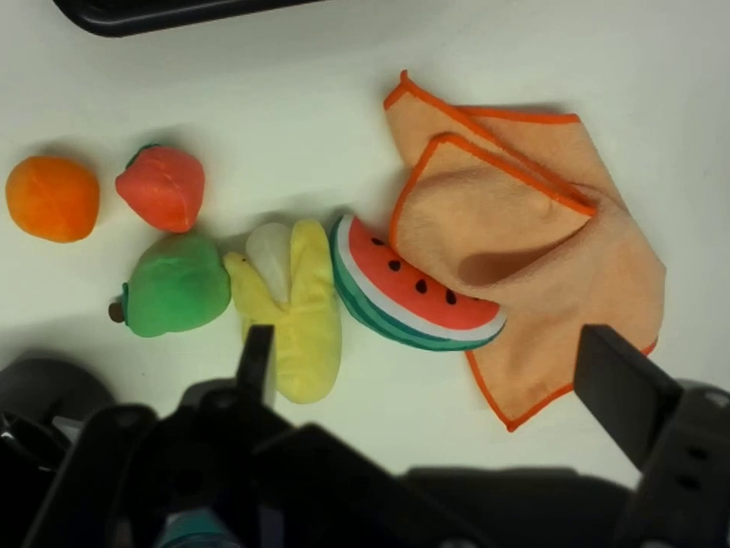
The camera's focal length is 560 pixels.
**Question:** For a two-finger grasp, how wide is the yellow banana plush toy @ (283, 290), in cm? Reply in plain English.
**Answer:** It's about 6.3 centimeters across.

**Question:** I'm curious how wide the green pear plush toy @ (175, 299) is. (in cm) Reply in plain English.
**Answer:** Somewhere near 6.1 centimeters.

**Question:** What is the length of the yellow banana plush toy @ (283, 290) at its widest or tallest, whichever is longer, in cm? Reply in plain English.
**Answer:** Maybe 12.2 centimeters.

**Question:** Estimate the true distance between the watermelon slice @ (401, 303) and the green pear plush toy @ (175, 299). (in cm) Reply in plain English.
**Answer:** They're about 14.2 centimeters apart.

